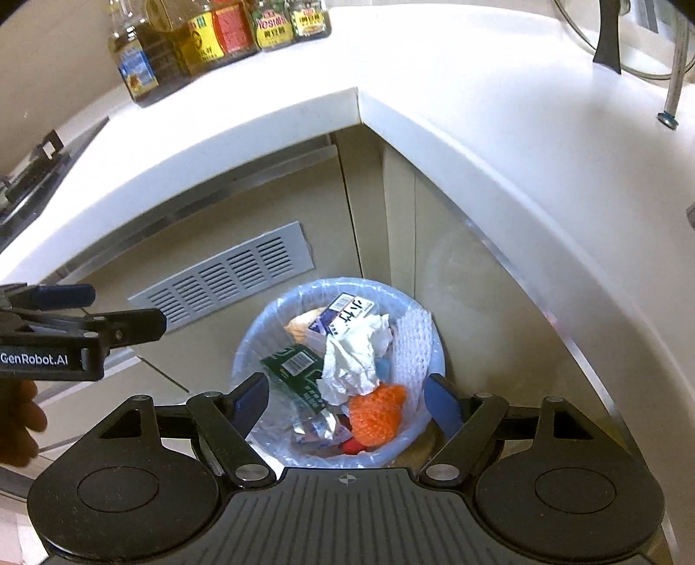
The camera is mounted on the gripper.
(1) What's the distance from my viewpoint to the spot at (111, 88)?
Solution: Somewhere near 49.3 centimetres.
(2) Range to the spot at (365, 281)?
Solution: Approximately 42.7 centimetres.
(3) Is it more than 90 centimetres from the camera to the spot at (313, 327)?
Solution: no
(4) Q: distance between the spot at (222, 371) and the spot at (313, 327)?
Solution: Around 22.3 centimetres.
